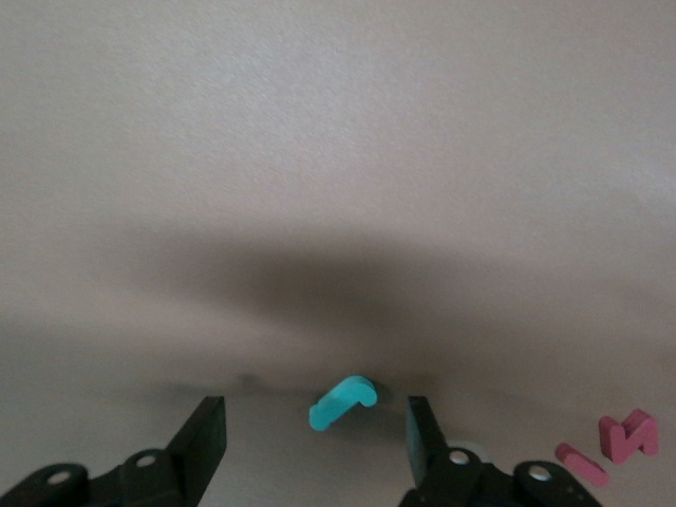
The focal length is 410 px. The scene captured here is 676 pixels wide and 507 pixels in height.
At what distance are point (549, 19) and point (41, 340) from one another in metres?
0.25

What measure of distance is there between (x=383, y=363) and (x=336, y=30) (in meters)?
0.14

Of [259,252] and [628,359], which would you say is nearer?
[259,252]

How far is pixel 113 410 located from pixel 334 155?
0.15 metres

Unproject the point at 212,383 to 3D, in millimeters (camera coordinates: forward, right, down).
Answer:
(185, -58, 57)

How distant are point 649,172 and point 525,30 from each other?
0.274 ft

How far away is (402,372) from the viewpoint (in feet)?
0.62

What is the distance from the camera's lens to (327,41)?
16.0cm

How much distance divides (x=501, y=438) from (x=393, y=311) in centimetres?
8.7

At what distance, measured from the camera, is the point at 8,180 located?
6.39 inches

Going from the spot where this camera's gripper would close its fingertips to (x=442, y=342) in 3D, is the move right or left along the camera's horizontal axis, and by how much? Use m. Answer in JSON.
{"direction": "right", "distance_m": 0.057}

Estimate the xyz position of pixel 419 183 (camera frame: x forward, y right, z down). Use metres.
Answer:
(0.174, 0.033, -0.032)

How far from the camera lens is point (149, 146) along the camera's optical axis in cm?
16.4

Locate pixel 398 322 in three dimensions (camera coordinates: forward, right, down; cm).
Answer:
(18.5, 2.6, 2.9)

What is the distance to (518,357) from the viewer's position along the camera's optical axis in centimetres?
19.2

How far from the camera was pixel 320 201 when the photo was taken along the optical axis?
17.2 centimetres

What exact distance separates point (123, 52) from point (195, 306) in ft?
0.34

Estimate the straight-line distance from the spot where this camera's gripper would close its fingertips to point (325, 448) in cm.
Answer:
4.2

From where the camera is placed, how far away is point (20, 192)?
0.16 meters

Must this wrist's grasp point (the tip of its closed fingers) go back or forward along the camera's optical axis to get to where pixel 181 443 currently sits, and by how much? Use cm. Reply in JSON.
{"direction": "back", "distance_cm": 4.3}

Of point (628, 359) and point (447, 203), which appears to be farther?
point (628, 359)

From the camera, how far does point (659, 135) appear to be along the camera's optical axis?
0.18 metres

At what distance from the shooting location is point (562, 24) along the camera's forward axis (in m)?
0.17

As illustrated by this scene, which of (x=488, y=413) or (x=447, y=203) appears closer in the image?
(x=447, y=203)

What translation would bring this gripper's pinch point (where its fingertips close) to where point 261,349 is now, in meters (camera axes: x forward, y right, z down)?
(0.019, -0.025, -0.021)
